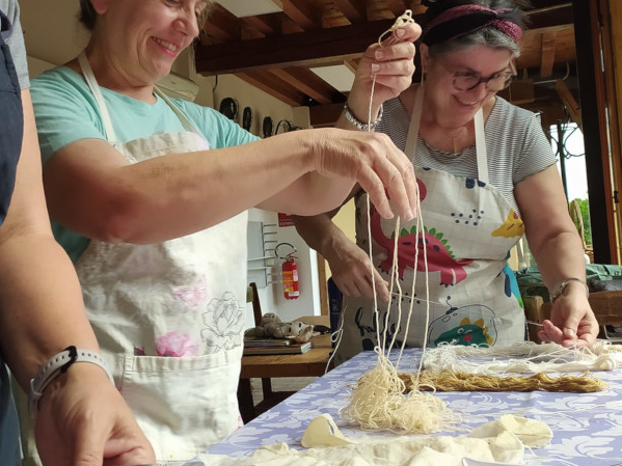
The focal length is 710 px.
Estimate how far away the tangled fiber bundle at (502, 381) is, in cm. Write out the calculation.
Endpoints: (402, 380), (604, 382)
True span ≈ 38.6 cm
Apparent span = √((604 - 402)² + (382 - 380)²) = 202 px
Depth = focal length · true span / apparent span = 710 · 38.6 / 202 = 135.7 cm
